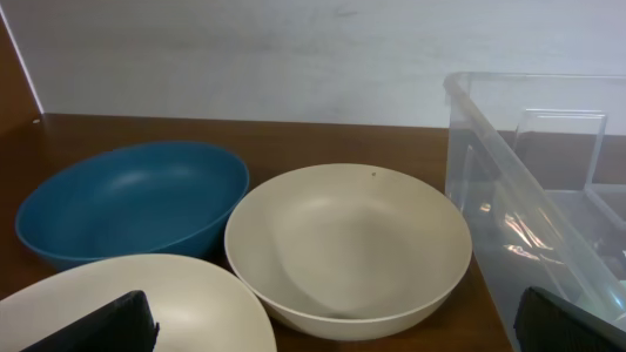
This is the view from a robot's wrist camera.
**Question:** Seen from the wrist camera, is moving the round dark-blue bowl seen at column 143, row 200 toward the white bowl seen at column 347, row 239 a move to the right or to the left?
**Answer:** Right.

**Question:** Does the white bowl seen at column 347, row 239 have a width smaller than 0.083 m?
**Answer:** No.

